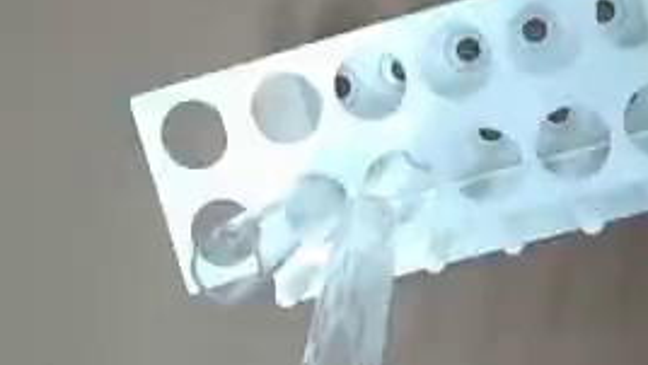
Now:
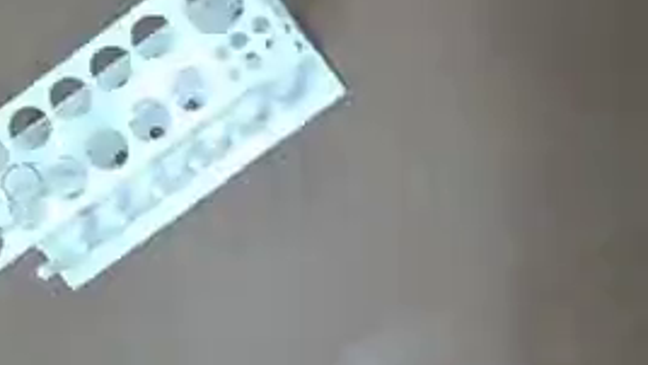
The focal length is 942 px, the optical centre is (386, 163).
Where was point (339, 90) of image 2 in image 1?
out of view
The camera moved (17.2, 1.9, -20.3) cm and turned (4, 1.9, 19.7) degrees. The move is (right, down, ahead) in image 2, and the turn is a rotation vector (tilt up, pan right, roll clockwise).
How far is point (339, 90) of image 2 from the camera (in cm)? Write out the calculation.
Match in image 1: out of view, so can't triangulate
Depth ≈ 58.4 cm
